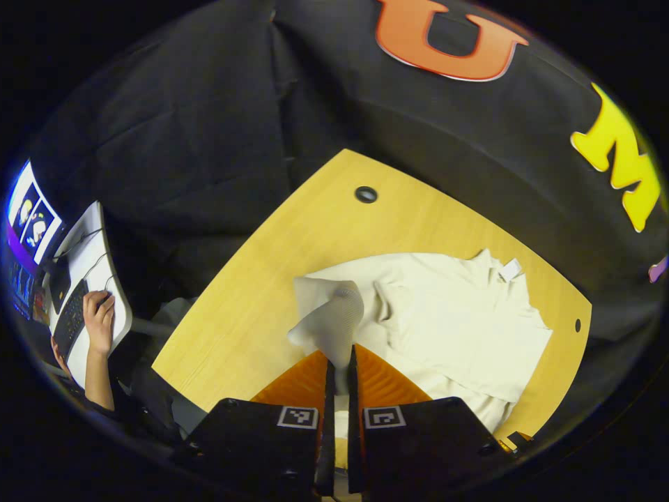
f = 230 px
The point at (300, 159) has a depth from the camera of 71.6 centimeters.
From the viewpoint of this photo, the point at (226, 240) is 99.9 centimeters away.
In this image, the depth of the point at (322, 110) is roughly 49.9 centimeters.
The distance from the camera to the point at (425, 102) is 32.1 centimeters.
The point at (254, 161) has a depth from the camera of 67.0 centimeters.
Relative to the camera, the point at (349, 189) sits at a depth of 48.5 centimeters.
